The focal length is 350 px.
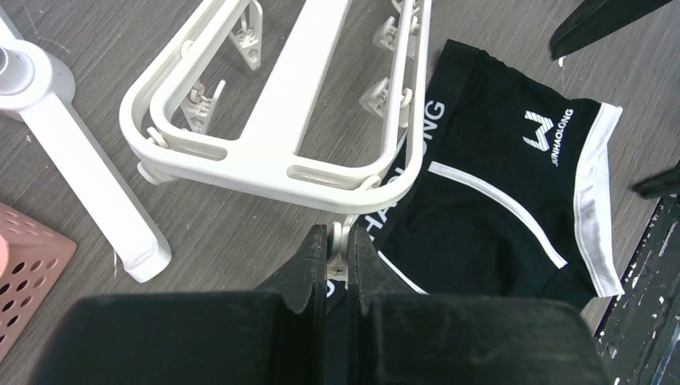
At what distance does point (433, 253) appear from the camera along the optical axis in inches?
11.49

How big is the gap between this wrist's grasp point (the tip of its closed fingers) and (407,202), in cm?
15.9

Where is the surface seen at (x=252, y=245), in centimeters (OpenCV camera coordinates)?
(-7.1, 4.1, 28.3)

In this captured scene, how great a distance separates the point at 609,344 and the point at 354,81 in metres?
0.324

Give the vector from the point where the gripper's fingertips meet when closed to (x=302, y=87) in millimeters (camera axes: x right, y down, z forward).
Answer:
(-15, -68, 15)

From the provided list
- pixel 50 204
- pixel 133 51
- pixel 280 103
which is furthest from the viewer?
pixel 133 51

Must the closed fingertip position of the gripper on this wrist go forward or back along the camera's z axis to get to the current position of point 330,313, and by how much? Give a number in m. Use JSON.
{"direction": "back", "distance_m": 0.060}

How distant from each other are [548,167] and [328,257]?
28.6cm

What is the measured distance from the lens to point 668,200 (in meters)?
0.327

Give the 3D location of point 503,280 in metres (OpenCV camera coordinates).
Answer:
(0.138, 0.072, 0.291)

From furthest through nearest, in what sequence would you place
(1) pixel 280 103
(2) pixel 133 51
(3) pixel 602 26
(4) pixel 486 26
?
(4) pixel 486 26 > (2) pixel 133 51 > (1) pixel 280 103 > (3) pixel 602 26

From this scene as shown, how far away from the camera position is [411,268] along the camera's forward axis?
0.289 meters

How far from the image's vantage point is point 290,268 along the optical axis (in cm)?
9.6

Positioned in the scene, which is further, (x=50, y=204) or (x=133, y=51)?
(x=133, y=51)

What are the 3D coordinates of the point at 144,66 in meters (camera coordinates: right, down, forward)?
(-0.167, -0.109, 0.294)

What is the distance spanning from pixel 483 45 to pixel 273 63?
0.200m

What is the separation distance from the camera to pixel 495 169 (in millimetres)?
304

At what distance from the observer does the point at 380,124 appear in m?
0.309

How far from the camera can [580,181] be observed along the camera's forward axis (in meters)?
0.312

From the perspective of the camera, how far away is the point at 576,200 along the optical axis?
1.010ft

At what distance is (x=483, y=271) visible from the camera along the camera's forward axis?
0.958ft

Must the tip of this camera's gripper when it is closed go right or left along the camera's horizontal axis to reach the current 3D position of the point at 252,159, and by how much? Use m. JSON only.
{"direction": "left", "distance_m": 0.033}

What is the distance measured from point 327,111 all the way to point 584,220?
0.244 meters

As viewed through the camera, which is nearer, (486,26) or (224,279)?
(224,279)

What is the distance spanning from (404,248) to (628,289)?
21.2cm

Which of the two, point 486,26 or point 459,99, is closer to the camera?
point 459,99

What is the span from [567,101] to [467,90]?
94 mm
